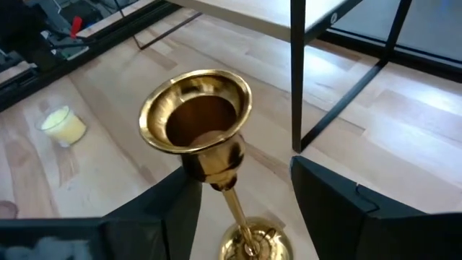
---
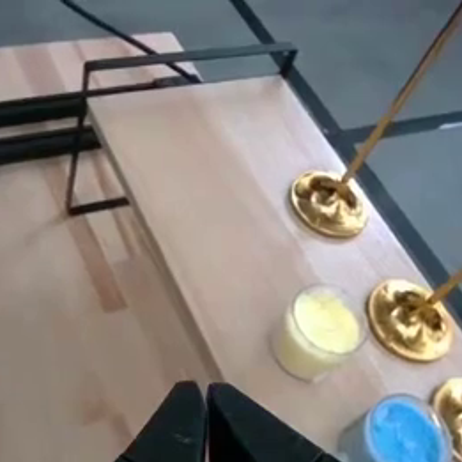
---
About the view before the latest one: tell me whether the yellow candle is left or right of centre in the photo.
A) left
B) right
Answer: A
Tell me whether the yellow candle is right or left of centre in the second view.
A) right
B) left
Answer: A
